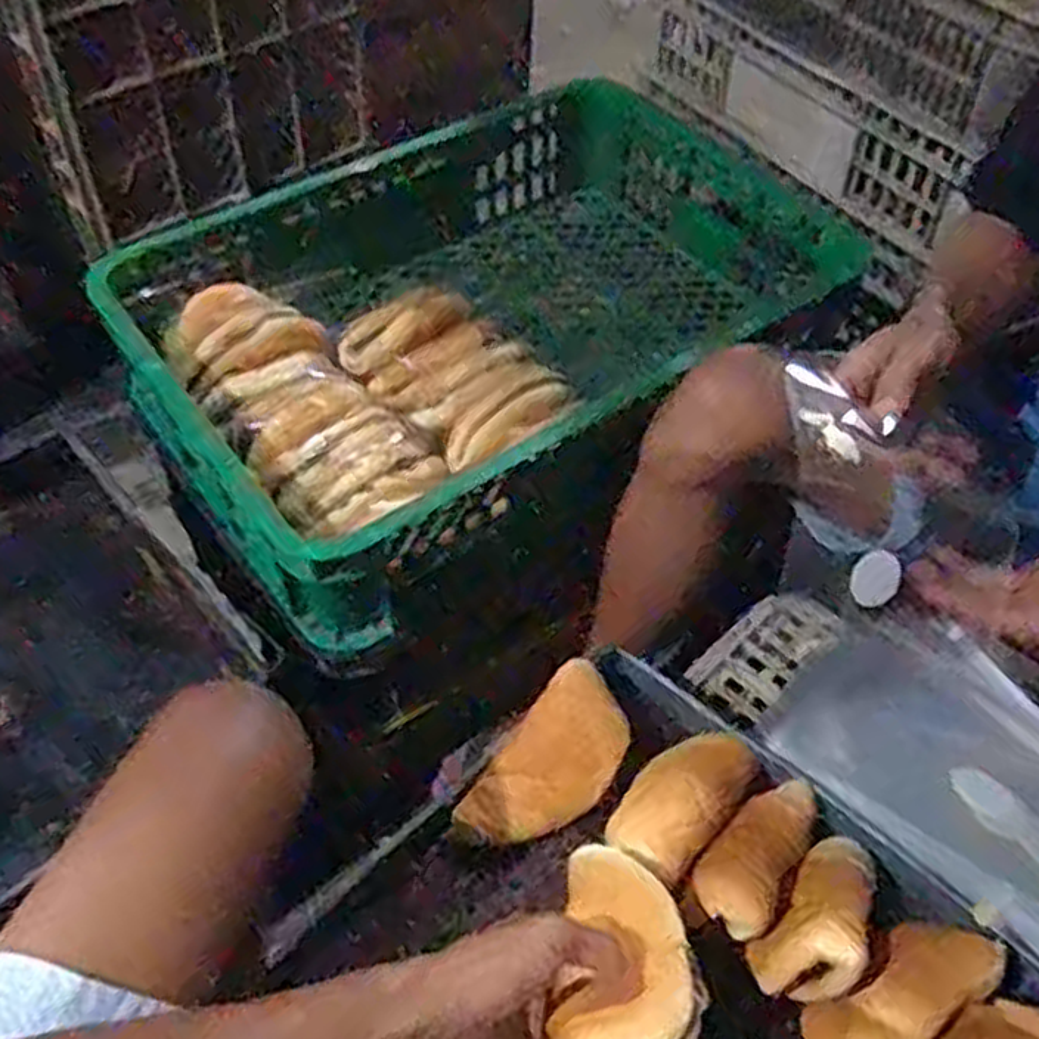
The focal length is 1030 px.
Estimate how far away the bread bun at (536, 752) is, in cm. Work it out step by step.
Edges: (598, 670), (464, 838)
Actual size: about 15.4 cm
Apparent size = sqrt((598 - 464)^2 + (838 - 670)^2) = 215 px
Depth = focal length * actual size / apparent size = 1030 * 15.4 / 215 = 73.8 cm
